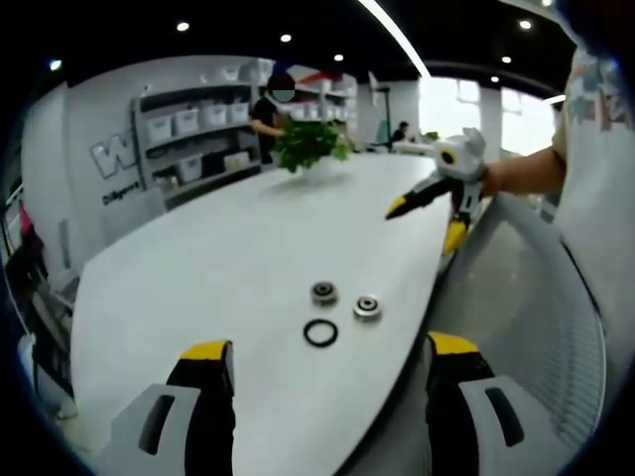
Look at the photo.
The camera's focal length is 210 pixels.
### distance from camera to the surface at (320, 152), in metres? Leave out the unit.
0.845

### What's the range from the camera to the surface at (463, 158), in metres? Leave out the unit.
0.234

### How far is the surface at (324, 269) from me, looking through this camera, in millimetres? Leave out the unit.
399

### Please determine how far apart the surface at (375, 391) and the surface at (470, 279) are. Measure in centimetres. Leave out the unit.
22.3

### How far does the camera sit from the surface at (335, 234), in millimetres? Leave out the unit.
514

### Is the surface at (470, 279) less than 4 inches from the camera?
No.

